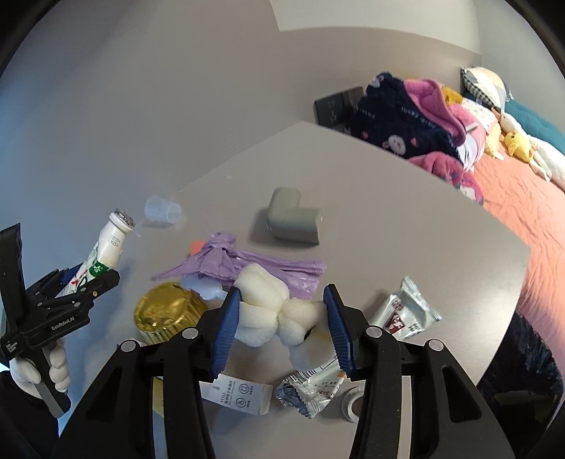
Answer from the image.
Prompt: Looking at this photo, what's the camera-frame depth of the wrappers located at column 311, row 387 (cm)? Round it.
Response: 11 centimetres

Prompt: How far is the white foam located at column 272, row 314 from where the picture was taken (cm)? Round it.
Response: 11 centimetres

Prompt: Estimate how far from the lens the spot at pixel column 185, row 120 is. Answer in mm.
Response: 297 millimetres

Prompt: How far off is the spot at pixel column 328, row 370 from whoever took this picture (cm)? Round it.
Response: 12 centimetres

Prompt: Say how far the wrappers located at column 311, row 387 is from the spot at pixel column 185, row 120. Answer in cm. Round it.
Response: 39 centimetres

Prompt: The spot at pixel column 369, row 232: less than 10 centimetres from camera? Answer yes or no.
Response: No

